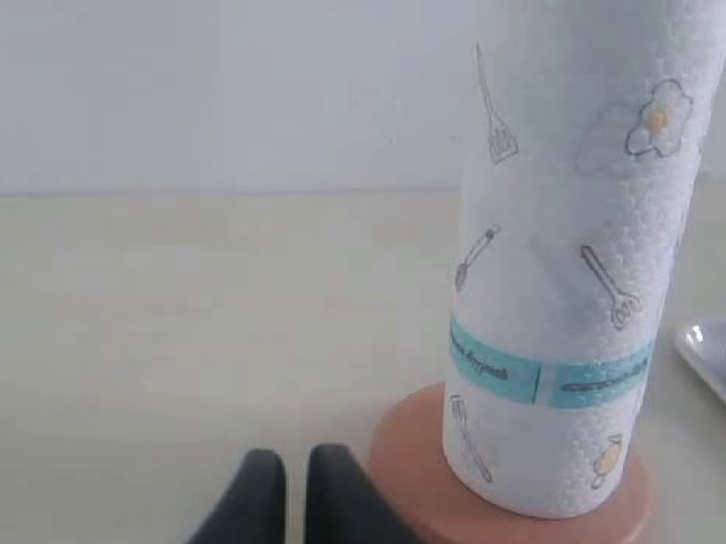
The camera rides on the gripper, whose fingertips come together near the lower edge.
Q1. Gripper needs to go left or right to reach the paper towel roll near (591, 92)?
A1. Right.

Q2. My hand camera: how far up or down to the paper towel roll from my aim?
A2. 0.061 meters up.

Q3. What's the depth of the paper towel roll in this frame?
A3. 0.208 meters.

